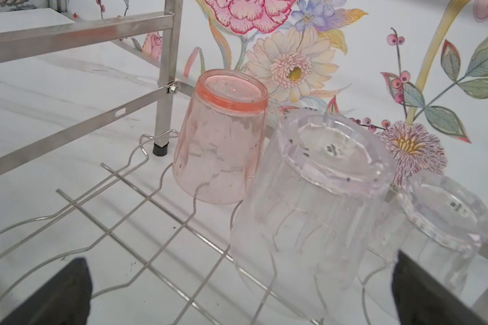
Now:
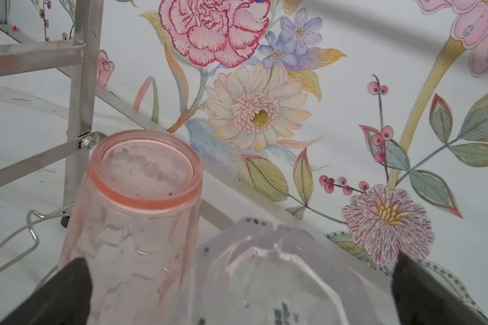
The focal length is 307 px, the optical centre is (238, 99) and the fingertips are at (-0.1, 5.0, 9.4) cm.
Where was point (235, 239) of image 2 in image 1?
[297, 116]
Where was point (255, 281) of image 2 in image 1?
[313, 137]
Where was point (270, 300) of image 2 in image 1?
[322, 142]
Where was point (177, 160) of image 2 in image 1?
[249, 87]
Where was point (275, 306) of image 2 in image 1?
[327, 145]
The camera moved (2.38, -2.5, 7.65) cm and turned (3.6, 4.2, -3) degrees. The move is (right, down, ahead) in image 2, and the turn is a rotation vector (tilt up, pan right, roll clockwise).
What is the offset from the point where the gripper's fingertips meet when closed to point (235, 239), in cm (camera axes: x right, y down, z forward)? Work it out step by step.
Same point in image 1: (297, 116)
Lens distortion: small
With the camera's turn undone = (297, 116) rotated by (-3.6, -4.2, 3) degrees = (273, 138)
Disparity in y = 138 − 239 = -101 px
Pixels from centre = 138 − 99 = 39 px
Depth = (focal length × move down − pixels from centre × move ahead) ÷ disparity = (307 × (-2.5) − 39 × 7.65) ÷ (-101) = (-767.5 − 298.35) ÷ (-101) = -1065.85 ÷ (-101) = 10.6 cm
Right of the camera ≈ -0.1 cm
Down from the camera ≈ 4.5 cm
From the fingertips = (right, down, depth) − fingertips = (-0.1, 4.5, 10.6) − (-0.1, 5.0, 9.4) = (0.0, -0.5, 1.2) cm
Between the fingers? maybe
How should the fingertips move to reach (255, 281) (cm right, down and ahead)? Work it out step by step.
Same point in image 1: (313, 137)
Lens distortion: small
With the camera's turn undone = (313, 137) rotated by (-3.6, -4.2, 3) degrees = (288, 159)
Disparity in y = 159 − 281 = -122 px
Pixels from centre = 159 − 99 = 60 px
Depth = (focal length × move down − pixels from centre × move ahead) ÷ disparity = (307 × (-2.5) − 60 × 7.65) ÷ (-122) = (-767.5 − 459) ÷ (-122) = -1226.5 ÷ (-122) = 10.1 cm
Right of the camera ≈ 0.6 cm
Down from the camera ≈ 5.6 cm
From the fingertips = (right, down, depth) − fingertips = (0.6, 5.6, 10.1) − (-0.1, 5.0, 9.4) = (0.7, 0.6, 0.7) cm
Between the fingers? yes
